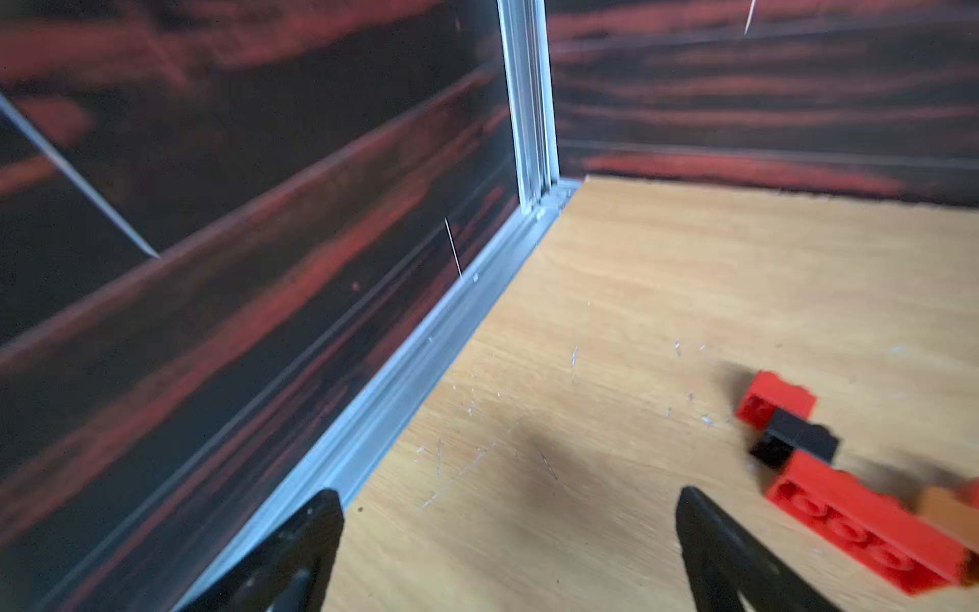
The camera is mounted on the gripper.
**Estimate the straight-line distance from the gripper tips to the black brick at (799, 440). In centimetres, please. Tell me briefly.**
Estimated at 19.1 cm.

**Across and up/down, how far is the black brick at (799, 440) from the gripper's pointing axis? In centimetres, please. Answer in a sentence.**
It's 16.5 cm to the right and 5.8 cm down.

